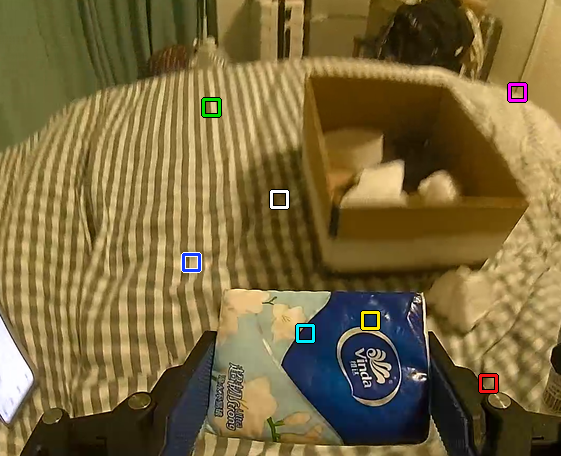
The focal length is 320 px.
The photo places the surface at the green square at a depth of 486 mm.
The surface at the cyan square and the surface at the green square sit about 463 mm from each other.
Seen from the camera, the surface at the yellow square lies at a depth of 98 mm.
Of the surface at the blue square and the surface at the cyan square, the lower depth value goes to the surface at the cyan square.
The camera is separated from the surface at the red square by 200 mm.
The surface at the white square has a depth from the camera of 377 mm.
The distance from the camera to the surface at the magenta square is 1970 mm.
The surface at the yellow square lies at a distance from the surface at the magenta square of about 2905 mm.
